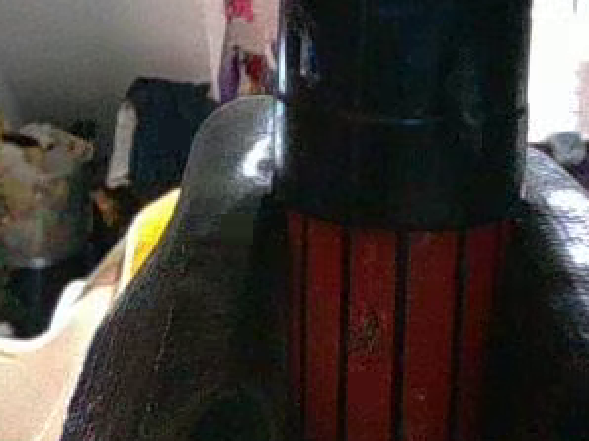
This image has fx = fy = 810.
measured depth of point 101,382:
0.061 m
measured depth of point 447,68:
0.061 m
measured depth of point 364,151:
0.064 m
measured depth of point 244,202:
0.071 m
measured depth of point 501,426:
0.071 m
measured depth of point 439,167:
0.063 m
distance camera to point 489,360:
0.071 m
